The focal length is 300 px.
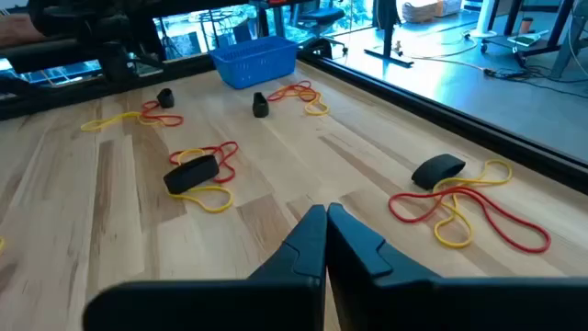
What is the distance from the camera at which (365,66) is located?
312.3 centimetres

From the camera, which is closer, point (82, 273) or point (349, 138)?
point (82, 273)

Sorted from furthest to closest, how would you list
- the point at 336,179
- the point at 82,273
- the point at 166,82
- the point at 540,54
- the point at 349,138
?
the point at 540,54
the point at 166,82
the point at 349,138
the point at 336,179
the point at 82,273

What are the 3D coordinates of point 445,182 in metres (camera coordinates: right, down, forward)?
(0.142, 0.017, 0.291)

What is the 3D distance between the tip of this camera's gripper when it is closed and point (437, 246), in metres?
0.166

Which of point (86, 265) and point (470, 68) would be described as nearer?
point (86, 265)

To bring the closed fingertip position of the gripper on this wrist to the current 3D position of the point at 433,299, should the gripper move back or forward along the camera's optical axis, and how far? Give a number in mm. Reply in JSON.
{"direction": "back", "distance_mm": 72}

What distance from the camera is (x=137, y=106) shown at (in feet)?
1.769

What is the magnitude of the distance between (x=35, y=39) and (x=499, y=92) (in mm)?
2713

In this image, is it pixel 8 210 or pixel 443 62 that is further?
pixel 443 62

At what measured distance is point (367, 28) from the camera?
3751mm

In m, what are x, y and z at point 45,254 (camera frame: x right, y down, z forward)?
(-0.230, 0.081, 0.267)

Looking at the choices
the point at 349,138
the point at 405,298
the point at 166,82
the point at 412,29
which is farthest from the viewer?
the point at 412,29

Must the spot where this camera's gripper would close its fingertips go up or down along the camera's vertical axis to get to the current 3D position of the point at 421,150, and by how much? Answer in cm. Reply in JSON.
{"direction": "up", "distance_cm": 3.5}

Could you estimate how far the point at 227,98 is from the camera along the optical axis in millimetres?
527

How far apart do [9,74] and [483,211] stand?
76.4cm

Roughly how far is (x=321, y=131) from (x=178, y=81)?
0.397m

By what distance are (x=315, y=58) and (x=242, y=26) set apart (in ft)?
9.055

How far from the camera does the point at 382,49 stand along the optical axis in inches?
135.17

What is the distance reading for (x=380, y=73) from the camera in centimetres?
292.1

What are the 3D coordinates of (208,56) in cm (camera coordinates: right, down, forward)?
(-21.9, -26.0, 71.2)

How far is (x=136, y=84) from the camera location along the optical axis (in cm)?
62.1

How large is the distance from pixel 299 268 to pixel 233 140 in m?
0.360

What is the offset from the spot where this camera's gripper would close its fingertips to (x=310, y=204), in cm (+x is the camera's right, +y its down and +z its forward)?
(-0.1, 2.0, 17.8)

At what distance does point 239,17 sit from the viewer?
3.019 metres

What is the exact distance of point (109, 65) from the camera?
585 millimetres

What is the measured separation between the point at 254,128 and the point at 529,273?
1.116ft
